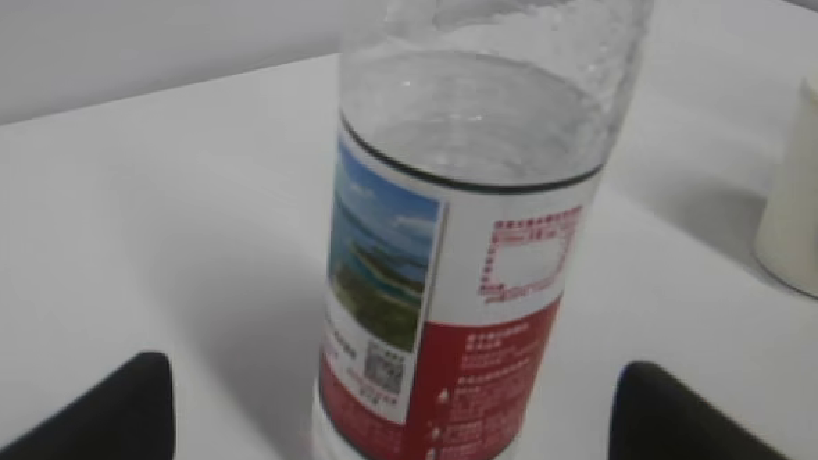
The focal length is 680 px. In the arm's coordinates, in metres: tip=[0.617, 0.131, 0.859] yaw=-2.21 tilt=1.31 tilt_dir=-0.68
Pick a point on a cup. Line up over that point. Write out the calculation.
Cup: at (797, 195)
Spot straight below the gripper: below the image
Error right in the image ≈ 0.221 m
Error up in the image ≈ 0.216 m
Image right, in the arm's axes = (cos(yaw), sin(yaw)) = (cos(-2.21), sin(-2.21)) = (-0.597, -0.803)
Image up, in the arm's axes = (-sin(yaw), cos(yaw)) = (0.803, -0.597)
Move = error right × image right + error up × image up = 0.221 × (-0.597, -0.803) + 0.216 × (0.803, -0.597) = (0.042, -0.306) m
Target = tip + move = (0.617, 0.131) + (0.042, -0.306) = (0.659, -0.175) m
Distance to move = √(0.042² + (-0.306)²) = 0.309 m
Lined up before moving (within 0.02 m)? 0.309 ≥ 0.02, so no
